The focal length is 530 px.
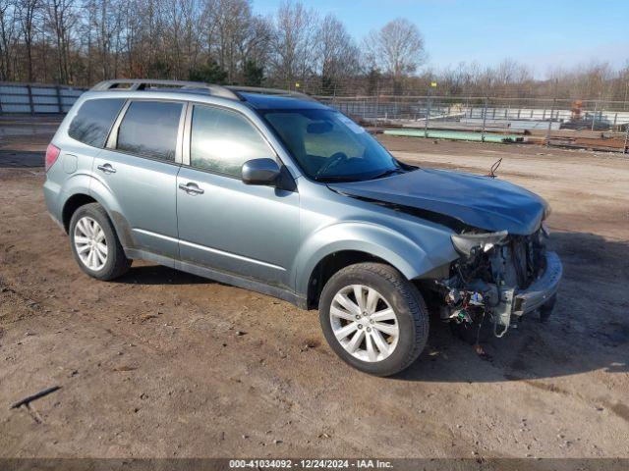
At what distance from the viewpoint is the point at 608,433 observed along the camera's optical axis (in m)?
3.12

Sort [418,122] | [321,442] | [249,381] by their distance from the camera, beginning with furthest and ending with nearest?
[418,122] > [249,381] > [321,442]

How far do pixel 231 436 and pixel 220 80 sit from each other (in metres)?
46.2

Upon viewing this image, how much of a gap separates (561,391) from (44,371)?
11.5 ft

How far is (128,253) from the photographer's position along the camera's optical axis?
5.02 metres

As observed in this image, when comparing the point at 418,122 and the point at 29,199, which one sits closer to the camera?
the point at 29,199

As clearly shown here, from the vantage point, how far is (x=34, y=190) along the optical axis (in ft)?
32.0

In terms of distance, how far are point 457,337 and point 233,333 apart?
176 centimetres

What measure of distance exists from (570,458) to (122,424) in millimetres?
2533

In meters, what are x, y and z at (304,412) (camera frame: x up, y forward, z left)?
(-1.10, 3.26, 0.06)

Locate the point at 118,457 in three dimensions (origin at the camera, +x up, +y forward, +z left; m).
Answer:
(-1.18, 2.80, 1.04)

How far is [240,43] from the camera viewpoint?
59969 millimetres

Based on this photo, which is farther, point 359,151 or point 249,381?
point 359,151

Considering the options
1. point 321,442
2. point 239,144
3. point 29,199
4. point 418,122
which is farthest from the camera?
point 418,122

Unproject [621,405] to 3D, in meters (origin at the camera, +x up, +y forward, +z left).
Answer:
(-1.10, 3.40, -1.98)

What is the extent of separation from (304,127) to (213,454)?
2.75 m

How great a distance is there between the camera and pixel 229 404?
3305mm

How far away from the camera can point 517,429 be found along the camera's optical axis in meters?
3.15

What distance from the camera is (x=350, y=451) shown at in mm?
2910

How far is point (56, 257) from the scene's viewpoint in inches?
237

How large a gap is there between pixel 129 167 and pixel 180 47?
5478 cm

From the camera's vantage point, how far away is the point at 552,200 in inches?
400

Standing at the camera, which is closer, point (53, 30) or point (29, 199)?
point (29, 199)
